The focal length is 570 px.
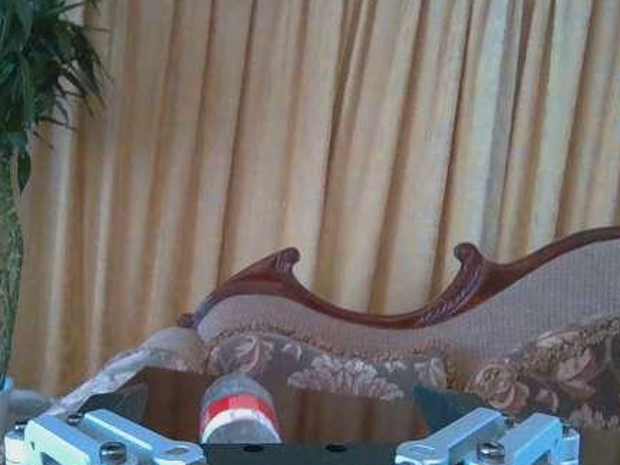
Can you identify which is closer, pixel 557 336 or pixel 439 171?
pixel 557 336

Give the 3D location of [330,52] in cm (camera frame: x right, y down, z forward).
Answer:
(7.7, -71.7, 231.6)

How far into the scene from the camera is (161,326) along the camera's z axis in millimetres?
2379

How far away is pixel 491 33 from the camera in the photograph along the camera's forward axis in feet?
7.578

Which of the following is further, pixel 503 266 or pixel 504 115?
pixel 504 115

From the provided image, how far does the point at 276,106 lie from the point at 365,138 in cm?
38.7

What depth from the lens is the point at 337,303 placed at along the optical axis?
7.754ft

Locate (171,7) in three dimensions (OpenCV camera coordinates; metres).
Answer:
(-0.576, -0.929, 2.340)

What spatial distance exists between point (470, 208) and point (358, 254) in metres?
0.472

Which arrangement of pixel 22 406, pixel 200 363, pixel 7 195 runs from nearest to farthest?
pixel 200 363 < pixel 7 195 < pixel 22 406

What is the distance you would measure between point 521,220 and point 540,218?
68 mm

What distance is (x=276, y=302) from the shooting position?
70.44 inches

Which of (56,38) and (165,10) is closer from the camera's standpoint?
(56,38)

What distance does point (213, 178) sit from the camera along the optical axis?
235.5 cm

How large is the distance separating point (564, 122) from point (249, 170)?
1260 mm

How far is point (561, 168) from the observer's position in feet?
7.703

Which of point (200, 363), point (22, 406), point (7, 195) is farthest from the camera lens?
point (22, 406)

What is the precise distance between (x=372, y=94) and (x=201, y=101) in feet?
2.301

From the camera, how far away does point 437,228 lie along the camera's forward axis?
2331 millimetres

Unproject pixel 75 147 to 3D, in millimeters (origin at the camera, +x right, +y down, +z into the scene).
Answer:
(-1002, -366, 2346)

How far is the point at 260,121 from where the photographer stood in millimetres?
2360

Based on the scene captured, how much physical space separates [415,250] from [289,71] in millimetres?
895

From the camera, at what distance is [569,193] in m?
2.373
